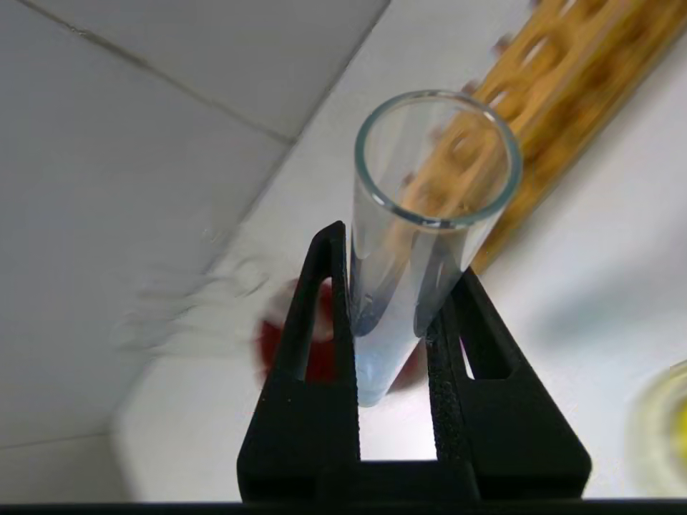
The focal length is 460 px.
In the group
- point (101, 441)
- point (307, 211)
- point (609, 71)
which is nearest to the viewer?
point (609, 71)

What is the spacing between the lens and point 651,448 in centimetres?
24.6

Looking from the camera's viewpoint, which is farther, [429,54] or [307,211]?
[307,211]

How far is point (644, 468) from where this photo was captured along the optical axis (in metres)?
0.246

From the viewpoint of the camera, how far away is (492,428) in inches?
2.82

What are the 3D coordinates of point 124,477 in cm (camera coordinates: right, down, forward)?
(-25.2, 25.4, 53.1)

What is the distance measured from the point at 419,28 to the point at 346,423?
374mm

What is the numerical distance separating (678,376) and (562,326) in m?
0.062

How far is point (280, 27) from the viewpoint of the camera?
1.165ft

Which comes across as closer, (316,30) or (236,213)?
(316,30)

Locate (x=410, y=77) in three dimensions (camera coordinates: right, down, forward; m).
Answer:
(0.054, -0.146, 0.373)

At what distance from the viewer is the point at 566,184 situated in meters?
0.292

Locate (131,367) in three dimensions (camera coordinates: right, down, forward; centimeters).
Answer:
(-23.6, 12.2, 51.3)

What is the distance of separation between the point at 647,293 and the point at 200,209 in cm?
35.3

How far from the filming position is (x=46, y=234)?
1.159 feet

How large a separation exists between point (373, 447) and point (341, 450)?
0.296m

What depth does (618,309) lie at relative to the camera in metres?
0.266

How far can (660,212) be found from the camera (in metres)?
0.261

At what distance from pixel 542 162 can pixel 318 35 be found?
8.31 inches

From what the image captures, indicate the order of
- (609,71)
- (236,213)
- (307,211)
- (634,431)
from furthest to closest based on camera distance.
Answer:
1. (236,213)
2. (307,211)
3. (609,71)
4. (634,431)

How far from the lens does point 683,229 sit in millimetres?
254

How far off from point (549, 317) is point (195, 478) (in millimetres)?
366

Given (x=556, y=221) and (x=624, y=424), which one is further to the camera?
(x=556, y=221)
